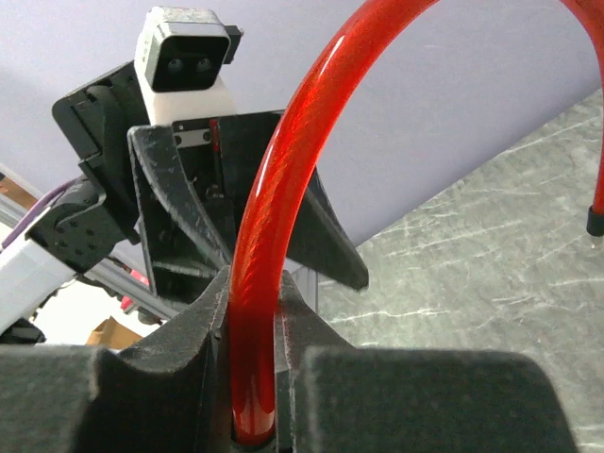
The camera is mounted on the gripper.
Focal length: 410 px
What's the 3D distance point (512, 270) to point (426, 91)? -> 25.4 centimeters
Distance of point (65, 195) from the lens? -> 31.1 centimeters
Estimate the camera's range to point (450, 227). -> 55.6 centimeters
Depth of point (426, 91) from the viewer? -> 55.0 centimeters
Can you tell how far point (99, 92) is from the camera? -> 26.3 centimeters
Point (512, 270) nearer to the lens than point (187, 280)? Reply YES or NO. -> NO
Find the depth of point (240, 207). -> 25.9 centimeters
